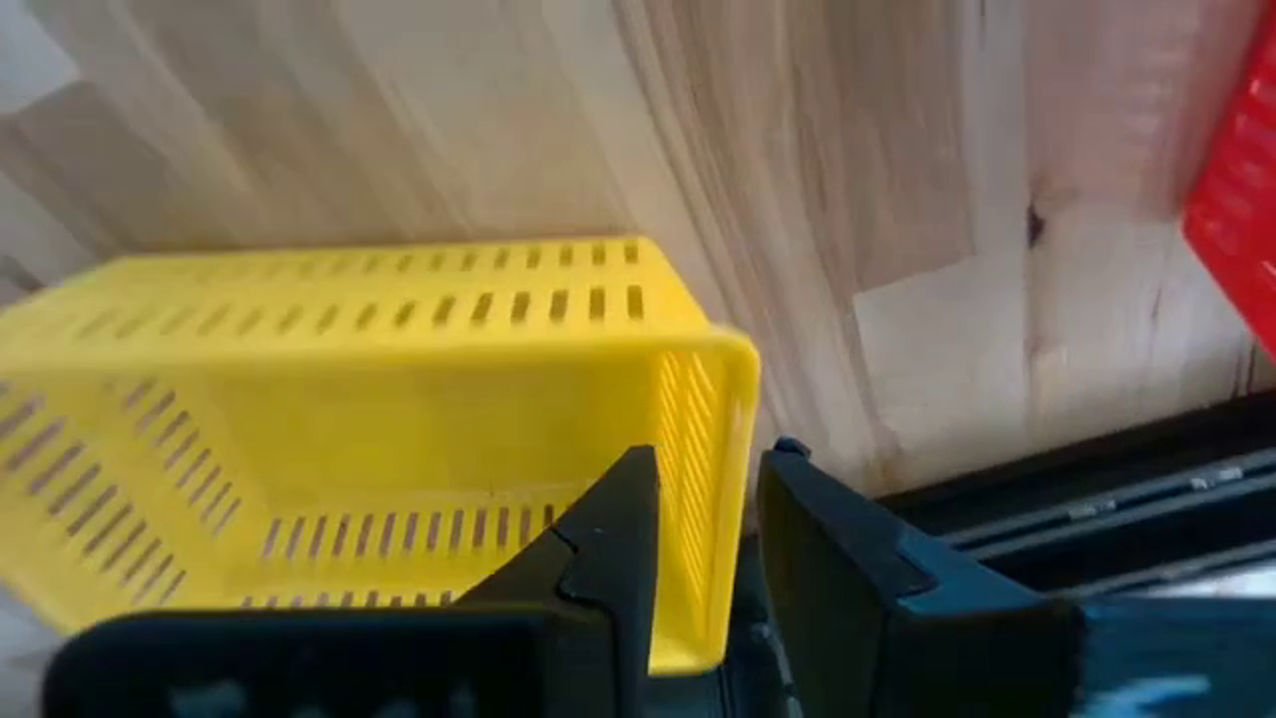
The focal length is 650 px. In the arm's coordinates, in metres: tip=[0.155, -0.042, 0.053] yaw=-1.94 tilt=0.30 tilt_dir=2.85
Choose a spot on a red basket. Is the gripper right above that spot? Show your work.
Red basket: at (1229, 216)
Where the gripper would land: (688, 269)
Gap right in the picture ~ 0.123 m
Gap up in the picture ~ 0.018 m
Picture right, in the arm's axes = (cos(yaw), sin(yaw)) = (cos(-1.94), sin(-1.94)) = (-0.361, -0.933)
Picture up, in the arm's axes = (-sin(yaw), cos(yaw)) = (0.933, -0.361)
Move = gap right * picture right + gap up * picture up = 0.123 * (-0.361, -0.933) + 0.018 * (0.933, -0.361) = (-0.028, -0.121) m
New position = tip + move = (0.155, -0.042) + (-0.028, -0.121) = (0.127, -0.163) m
Length of the move = sqrt((-0.028)**2 + (-0.121)**2) = 0.124 m
Lined up (within 0.02 m)? 0.124 >= 0.02, so no
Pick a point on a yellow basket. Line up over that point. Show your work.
Yellow basket: at (308, 425)
Where the gripper would land: (688, 269)
Gap right in the picture ~ -0.106 m
Gap up in the picture ~ -0.044 m
Picture right, in the arm's axes = (cos(yaw), sin(yaw)) = (cos(-1.94), sin(-1.94)) = (-0.361, -0.933)
Picture up, in the arm's axes = (-sin(yaw), cos(yaw)) = (0.933, -0.361)
Move = gap right * picture right + gap up * picture up = -0.106 * (-0.361, -0.933) + (-0.044) * (0.933, -0.361) = (-0.003, 0.115) m
New position = tip + move = (0.155, -0.042) + (-0.003, 0.115) = (0.152, 0.073) m
Length of the move = sqrt((-0.003)**2 + 0.115**2) = 0.115 m
Lined up before the move (within 0.02 m)? 0.115 >= 0.02, so no
